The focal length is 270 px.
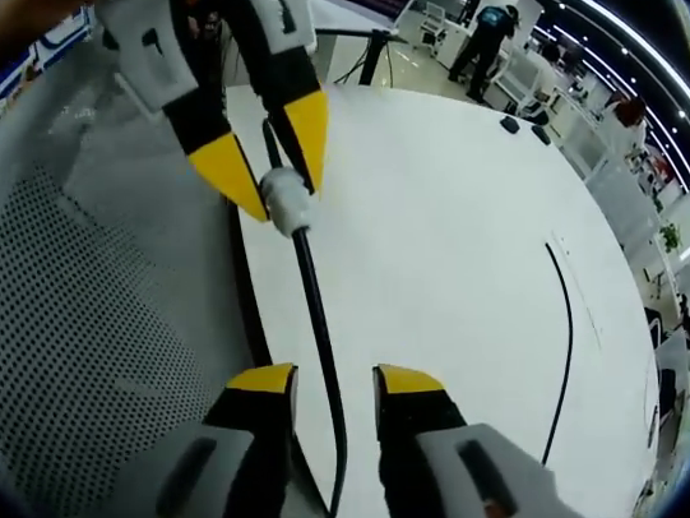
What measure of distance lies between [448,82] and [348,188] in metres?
3.54

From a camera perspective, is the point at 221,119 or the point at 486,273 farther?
the point at 486,273

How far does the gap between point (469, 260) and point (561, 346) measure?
228 mm

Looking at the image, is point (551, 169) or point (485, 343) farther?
point (551, 169)

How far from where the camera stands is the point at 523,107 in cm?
189.4

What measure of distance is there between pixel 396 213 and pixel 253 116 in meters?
0.27

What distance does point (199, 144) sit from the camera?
0.08 meters

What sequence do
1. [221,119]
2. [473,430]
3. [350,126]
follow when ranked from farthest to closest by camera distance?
[350,126], [221,119], [473,430]

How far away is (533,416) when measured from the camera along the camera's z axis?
246 millimetres

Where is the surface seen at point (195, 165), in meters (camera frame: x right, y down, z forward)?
(-0.057, -0.035, 0.087)

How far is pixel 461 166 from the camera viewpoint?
442 mm

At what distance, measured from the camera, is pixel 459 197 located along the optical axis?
396mm

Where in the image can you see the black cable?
[314, 309]

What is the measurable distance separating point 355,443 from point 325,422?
34mm

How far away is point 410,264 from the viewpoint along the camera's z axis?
1.013 feet

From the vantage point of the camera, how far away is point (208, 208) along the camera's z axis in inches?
10.95

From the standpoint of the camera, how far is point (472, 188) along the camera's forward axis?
16.51 inches

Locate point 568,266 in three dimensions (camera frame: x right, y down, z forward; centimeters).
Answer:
(45.3, 1.9, 40.9)
